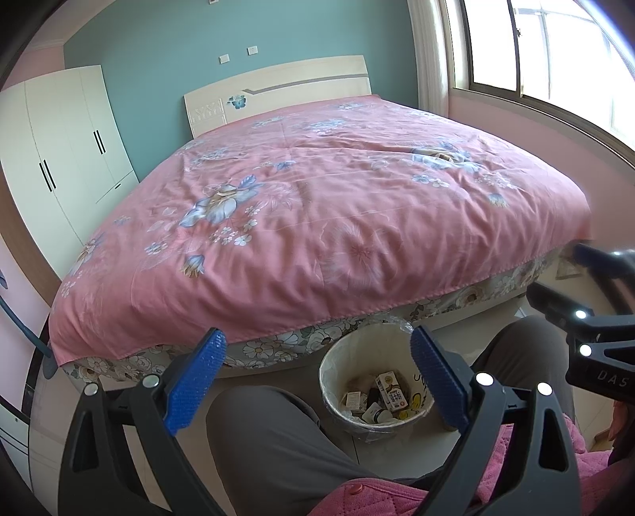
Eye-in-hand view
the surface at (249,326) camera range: 39.5 centimetres
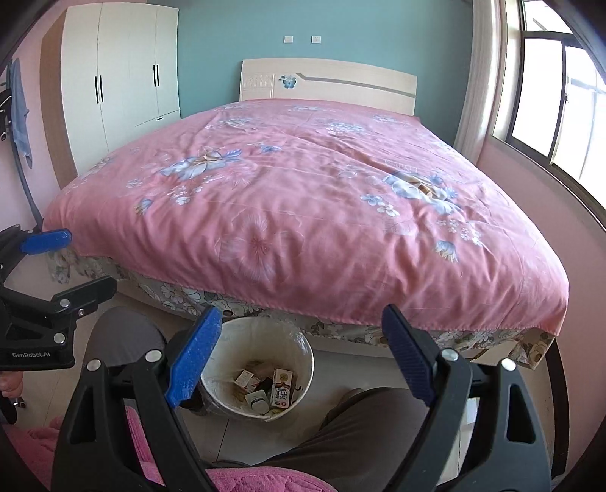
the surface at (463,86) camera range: 149.1 centimetres
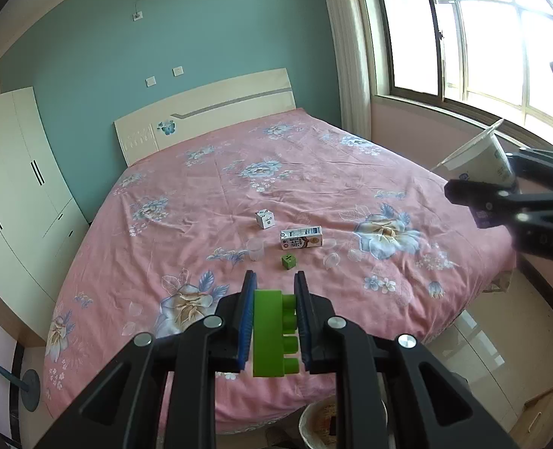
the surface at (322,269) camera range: 59.0 centimetres
